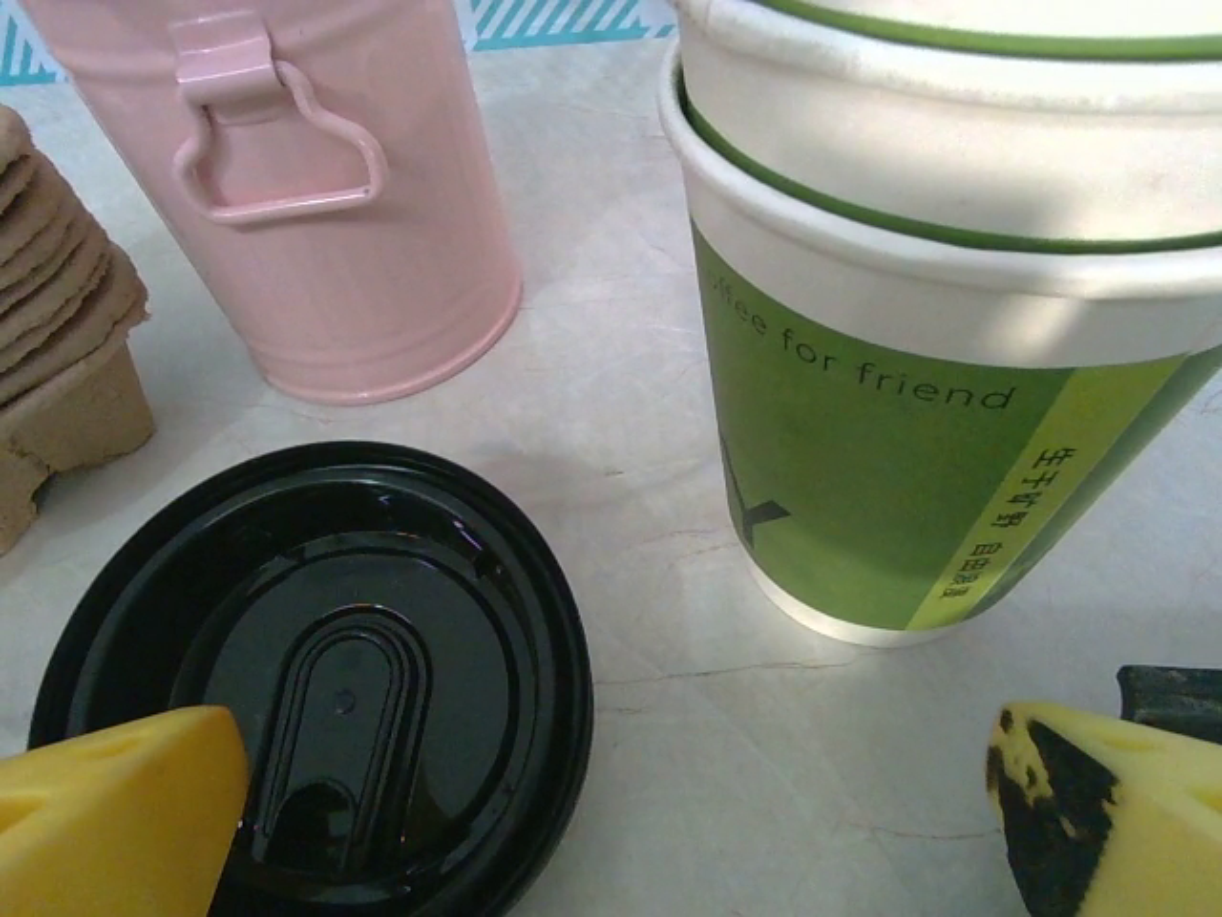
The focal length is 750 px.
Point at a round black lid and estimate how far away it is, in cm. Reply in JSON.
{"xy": [358, 597], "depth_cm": 14.6}
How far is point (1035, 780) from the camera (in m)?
0.083
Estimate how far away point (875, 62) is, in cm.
6.4
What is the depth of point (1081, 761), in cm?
7.6
